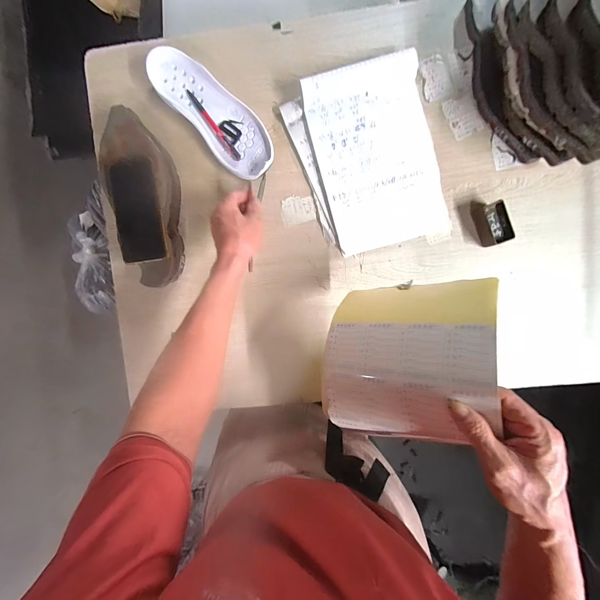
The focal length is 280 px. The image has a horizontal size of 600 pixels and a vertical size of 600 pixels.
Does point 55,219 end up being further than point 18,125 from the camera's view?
Yes

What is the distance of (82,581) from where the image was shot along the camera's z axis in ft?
0.570

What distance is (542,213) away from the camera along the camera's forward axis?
0.478 meters

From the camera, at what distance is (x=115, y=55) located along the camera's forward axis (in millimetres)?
494

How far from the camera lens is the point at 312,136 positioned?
19.10 inches

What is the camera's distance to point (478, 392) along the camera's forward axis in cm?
27.5

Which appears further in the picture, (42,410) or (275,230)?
(42,410)

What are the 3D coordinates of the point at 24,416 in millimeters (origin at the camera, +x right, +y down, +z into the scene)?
(-1340, 566, 1352)

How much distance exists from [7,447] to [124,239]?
64.30 inches

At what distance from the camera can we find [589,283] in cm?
48.4

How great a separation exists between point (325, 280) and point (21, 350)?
1738 mm

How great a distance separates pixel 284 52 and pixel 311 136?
0.156m

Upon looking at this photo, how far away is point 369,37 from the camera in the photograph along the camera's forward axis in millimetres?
483

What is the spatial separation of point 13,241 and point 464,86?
6.345 ft

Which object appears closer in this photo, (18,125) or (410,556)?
(410,556)

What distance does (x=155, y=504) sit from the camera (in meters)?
0.222

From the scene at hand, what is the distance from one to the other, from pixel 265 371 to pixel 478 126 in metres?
0.571

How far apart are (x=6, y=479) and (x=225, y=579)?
197.9 centimetres

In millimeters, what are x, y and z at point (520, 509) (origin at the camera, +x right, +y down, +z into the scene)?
(195, 185, 246)

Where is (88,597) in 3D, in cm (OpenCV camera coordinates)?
(-12.6, 17.8, 16.7)

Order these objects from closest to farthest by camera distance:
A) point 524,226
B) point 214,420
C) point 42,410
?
point 524,226 < point 214,420 < point 42,410

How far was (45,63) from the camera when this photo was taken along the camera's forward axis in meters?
0.981

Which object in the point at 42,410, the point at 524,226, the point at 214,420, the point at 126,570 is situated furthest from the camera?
the point at 42,410
